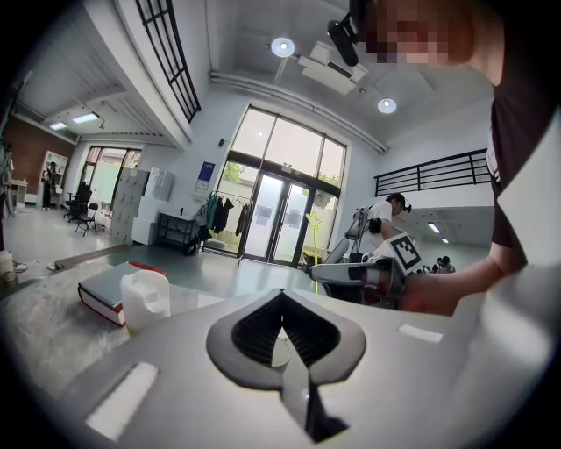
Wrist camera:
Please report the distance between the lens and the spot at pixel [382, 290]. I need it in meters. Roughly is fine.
Maybe 0.17 m.

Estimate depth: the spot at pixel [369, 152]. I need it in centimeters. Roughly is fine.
Roughly 394 cm.

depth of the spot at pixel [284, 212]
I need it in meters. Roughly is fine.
Depth: 3.60 m.

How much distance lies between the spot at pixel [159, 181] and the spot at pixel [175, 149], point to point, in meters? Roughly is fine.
My estimate is 1.03 m.

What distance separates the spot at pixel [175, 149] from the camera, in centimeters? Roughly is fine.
That's 254 cm.

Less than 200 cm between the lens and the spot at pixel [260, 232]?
No.

